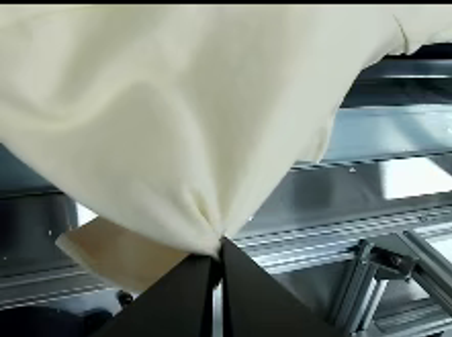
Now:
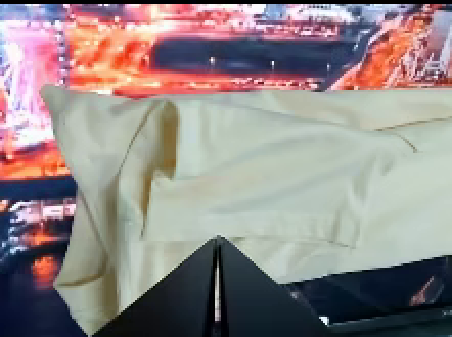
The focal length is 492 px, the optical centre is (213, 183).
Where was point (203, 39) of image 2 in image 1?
out of view
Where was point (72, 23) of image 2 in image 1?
out of view
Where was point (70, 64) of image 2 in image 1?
out of view
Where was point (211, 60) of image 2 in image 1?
out of view
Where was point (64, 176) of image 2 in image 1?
out of view
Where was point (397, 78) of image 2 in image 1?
out of view
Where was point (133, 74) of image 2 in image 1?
out of view
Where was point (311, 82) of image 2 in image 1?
out of view
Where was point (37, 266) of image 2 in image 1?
out of view
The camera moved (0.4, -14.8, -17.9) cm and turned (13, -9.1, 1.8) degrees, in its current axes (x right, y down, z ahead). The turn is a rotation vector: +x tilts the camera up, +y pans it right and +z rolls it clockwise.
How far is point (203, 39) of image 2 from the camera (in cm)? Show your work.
Match in image 1: out of view, so can't triangulate
Estimated depth ≈ 35.0 cm
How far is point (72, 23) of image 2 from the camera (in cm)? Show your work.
Match in image 1: out of view, so can't triangulate
Estimated depth ≈ 32.5 cm
